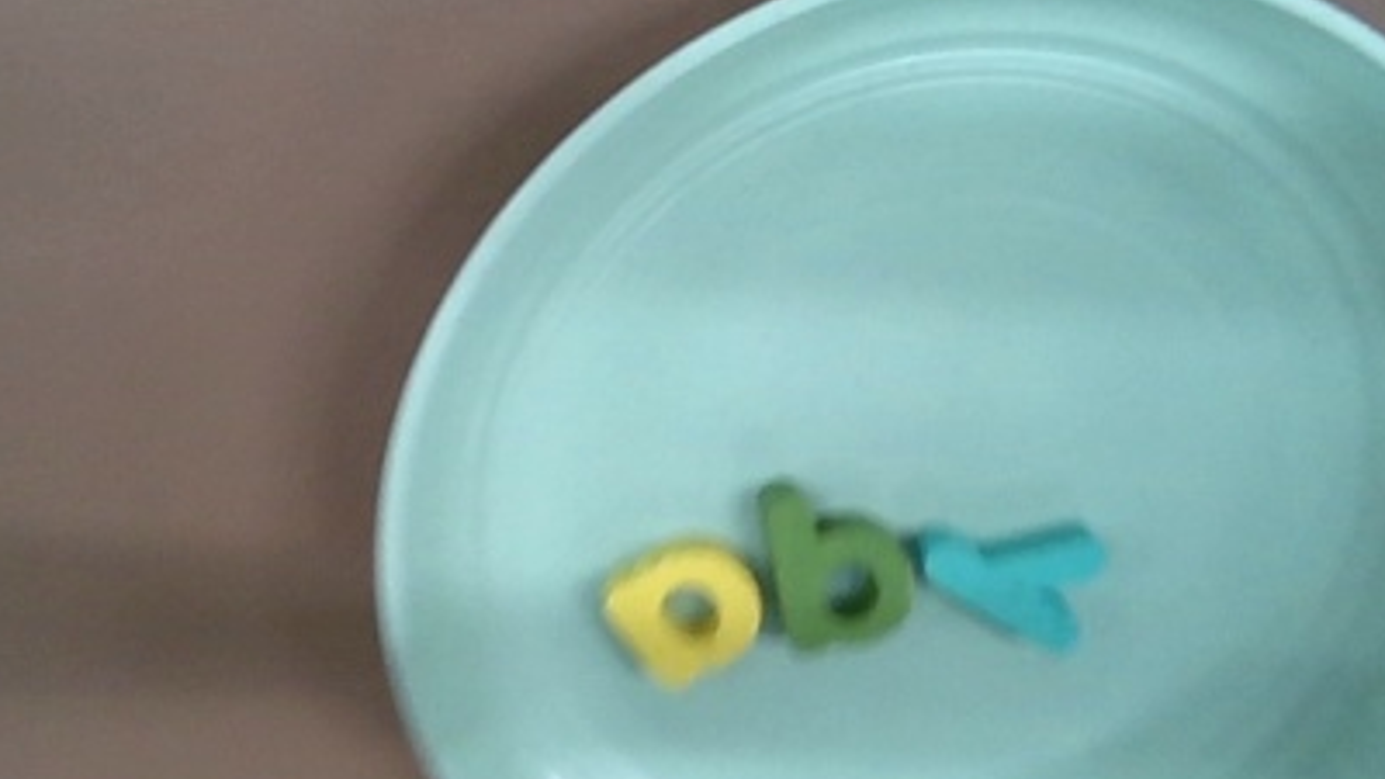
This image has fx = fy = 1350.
> How far does the camera sit from the yellow letter?
246 mm
> open gripper how much for the yellow letter?
26 mm
> Tell me the distance between the yellow letter at (683, 607) and the green plate at (1005, 237).
86 mm
